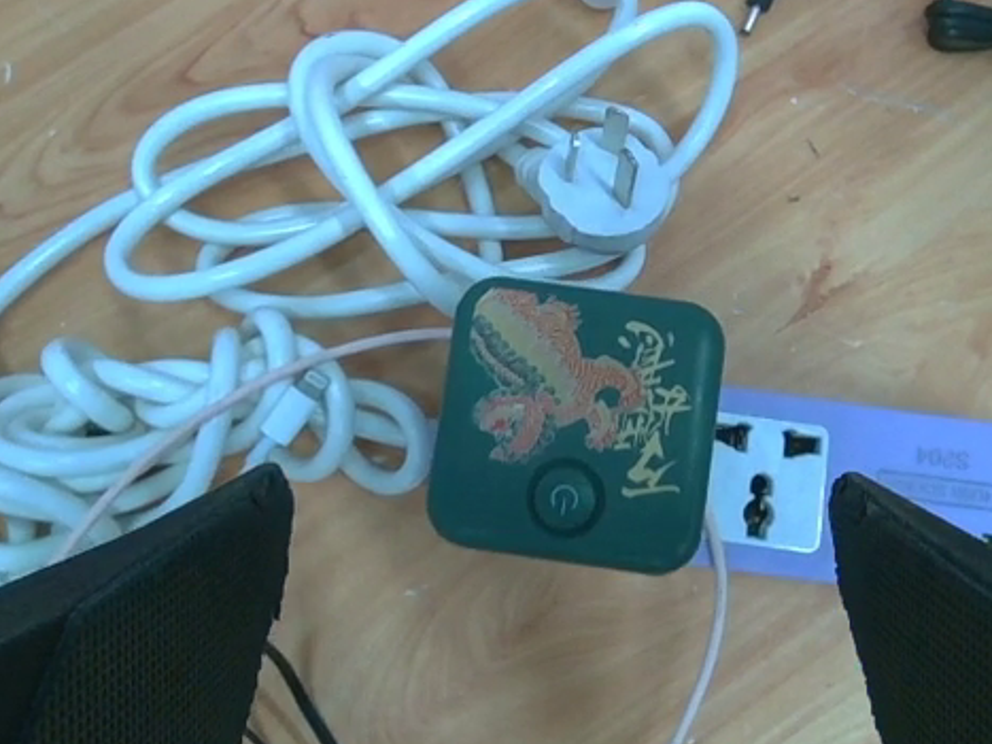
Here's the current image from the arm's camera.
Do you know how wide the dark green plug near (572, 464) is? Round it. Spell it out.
Five centimetres.
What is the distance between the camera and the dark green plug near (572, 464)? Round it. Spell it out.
Eighteen centimetres.
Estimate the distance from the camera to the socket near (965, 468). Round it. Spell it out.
Twenty-five centimetres.
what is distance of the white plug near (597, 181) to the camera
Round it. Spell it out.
Twenty-four centimetres.
